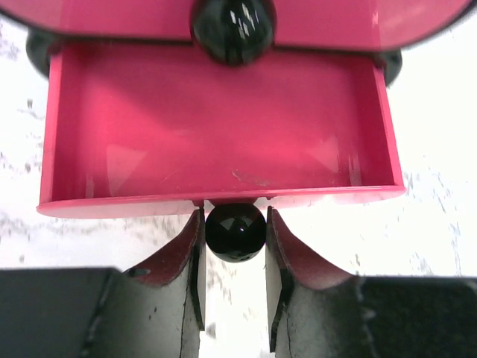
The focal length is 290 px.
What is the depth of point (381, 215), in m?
0.254
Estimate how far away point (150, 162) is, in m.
0.164
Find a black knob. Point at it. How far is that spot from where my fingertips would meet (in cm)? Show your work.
Where the fingertips would meet: pixel (239, 216), depth ≈ 14.9 cm
Black knob: pixel (234, 30), depth ≈ 9.5 cm
Forward = object depth - fingertip depth = 9.5 - 14.9 = -5.4 cm
Right of the fingertips ≈ -0.1 cm
Down from the fingertips ≈ -6.8 cm
Total distance = sqrt(forward^2 + right^2 + down^2) = sqrt((-5.4)^2 + (-0.1)^2 + (-6.8)^2) = 8.7 cm
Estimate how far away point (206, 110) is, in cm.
17.1
